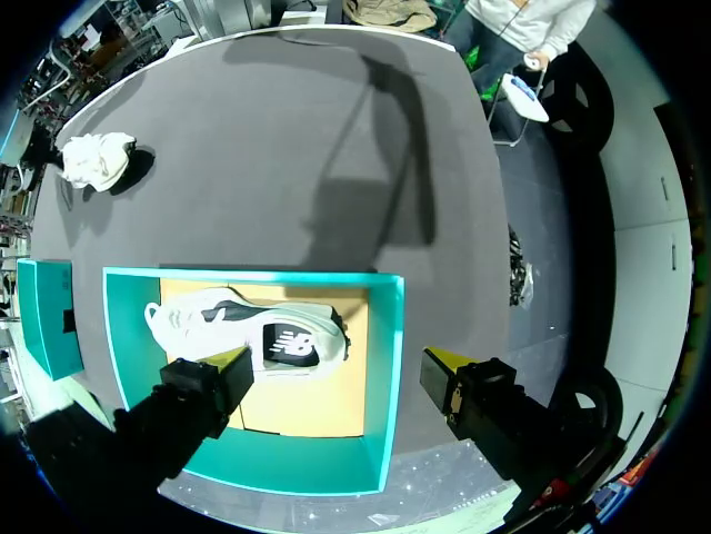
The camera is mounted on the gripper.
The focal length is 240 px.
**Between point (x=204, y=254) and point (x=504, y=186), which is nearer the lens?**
point (x=204, y=254)

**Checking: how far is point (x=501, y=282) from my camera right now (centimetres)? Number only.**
37.6

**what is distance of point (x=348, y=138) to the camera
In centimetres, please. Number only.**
35.5

